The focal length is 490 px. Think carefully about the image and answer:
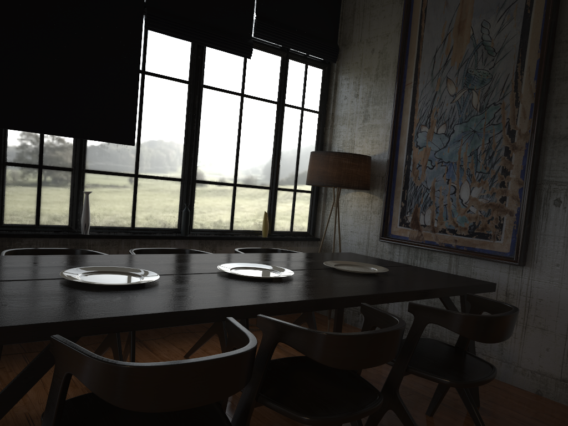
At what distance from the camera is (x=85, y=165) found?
469 centimetres

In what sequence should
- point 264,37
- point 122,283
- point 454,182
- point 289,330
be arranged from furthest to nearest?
point 264,37 > point 454,182 > point 122,283 > point 289,330

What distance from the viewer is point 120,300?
2.30m

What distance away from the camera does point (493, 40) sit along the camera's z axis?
15.3 feet

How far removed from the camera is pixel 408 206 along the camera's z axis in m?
5.39

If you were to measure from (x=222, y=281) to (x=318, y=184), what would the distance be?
9.00 feet

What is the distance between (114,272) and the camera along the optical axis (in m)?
2.92

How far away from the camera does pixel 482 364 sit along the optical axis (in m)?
3.19

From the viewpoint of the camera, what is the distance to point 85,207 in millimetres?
4620

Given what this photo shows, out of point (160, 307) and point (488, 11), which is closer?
point (160, 307)

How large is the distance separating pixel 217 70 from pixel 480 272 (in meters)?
3.48

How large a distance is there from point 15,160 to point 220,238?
216 centimetres

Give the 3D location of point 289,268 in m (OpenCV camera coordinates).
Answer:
(0.04, 0.30, 3.73)

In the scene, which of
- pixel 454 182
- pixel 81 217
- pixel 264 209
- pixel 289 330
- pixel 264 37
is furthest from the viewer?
pixel 264 209

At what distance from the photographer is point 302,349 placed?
216 cm

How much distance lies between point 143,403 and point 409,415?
1.88 m

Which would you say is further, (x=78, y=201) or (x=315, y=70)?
(x=315, y=70)

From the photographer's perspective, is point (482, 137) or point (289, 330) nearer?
point (289, 330)

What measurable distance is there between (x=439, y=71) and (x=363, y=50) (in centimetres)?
125

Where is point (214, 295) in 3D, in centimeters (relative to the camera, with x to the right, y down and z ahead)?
(-36, 35, 257)

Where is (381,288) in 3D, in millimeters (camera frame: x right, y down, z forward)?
(637, 392, 3219)

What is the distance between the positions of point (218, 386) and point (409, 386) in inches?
116

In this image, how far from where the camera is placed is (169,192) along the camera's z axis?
525 centimetres
